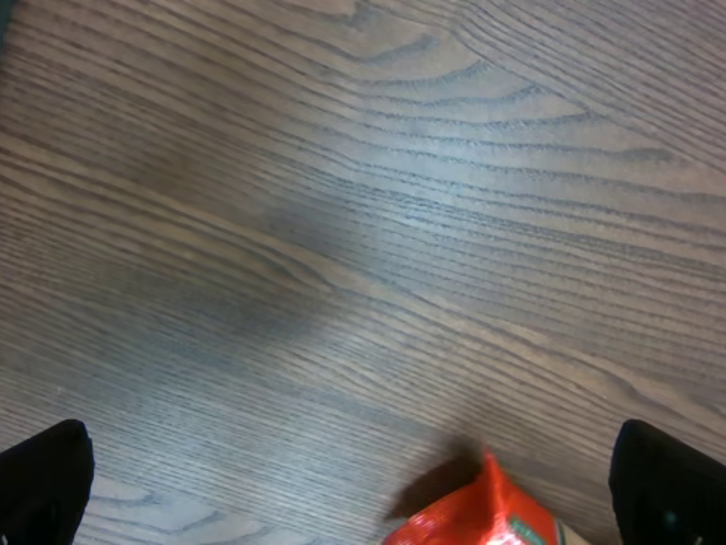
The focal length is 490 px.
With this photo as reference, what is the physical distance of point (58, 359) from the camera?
25.2cm

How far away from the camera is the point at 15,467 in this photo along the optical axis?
72 mm

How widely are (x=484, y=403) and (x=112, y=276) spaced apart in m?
0.217

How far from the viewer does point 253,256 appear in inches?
10.05

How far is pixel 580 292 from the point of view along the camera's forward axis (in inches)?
11.15

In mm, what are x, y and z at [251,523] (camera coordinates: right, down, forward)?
(-66, 148, 286)

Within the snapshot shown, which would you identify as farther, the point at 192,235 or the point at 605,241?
the point at 605,241

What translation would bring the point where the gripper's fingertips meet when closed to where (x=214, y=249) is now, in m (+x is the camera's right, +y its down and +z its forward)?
(-0.073, -0.046, 0.157)

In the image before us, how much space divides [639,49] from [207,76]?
0.222m

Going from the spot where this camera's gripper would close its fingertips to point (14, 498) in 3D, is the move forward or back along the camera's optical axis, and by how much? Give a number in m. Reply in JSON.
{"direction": "back", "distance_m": 0.024}

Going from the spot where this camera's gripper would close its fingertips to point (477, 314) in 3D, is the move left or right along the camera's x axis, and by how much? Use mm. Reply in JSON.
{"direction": "right", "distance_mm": 68}

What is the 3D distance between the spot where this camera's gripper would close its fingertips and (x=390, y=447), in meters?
0.205

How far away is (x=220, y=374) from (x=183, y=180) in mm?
105

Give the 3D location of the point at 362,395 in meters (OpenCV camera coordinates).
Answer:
(-0.001, 0.070, 0.278)

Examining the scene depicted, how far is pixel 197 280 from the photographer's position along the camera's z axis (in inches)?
9.99

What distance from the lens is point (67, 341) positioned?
0.824 ft

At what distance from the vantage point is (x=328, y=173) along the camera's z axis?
0.252 m

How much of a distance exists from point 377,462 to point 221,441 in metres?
0.091

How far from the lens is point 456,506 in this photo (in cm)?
28.1

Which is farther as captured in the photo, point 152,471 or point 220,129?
point 152,471

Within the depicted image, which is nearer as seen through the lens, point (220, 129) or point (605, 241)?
point (220, 129)

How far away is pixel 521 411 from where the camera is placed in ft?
0.962

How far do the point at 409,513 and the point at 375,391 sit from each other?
8.4 cm

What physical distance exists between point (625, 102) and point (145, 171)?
0.252m

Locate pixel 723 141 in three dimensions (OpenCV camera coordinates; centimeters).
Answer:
(19.9, -7.2, 27.6)
